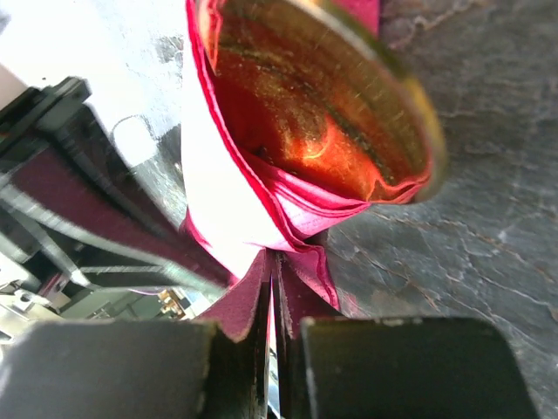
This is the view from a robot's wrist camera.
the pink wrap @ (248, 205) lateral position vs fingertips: 8 millimeters to the left.
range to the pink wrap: 118 millimeters.
